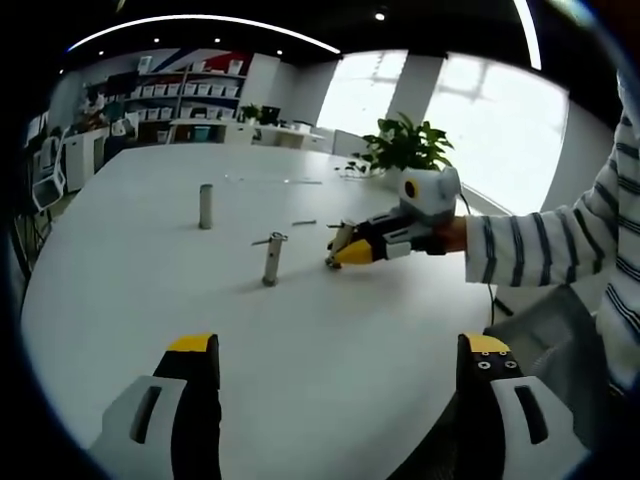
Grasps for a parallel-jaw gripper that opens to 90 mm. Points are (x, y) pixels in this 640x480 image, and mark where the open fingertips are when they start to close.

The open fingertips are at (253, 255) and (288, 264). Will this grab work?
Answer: Yes

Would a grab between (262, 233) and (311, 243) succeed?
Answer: No

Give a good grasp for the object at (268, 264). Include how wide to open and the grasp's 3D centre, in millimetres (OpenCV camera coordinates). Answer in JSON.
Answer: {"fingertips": [[249, 259], [295, 258]], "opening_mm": 52, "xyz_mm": [-66, 15, 222]}

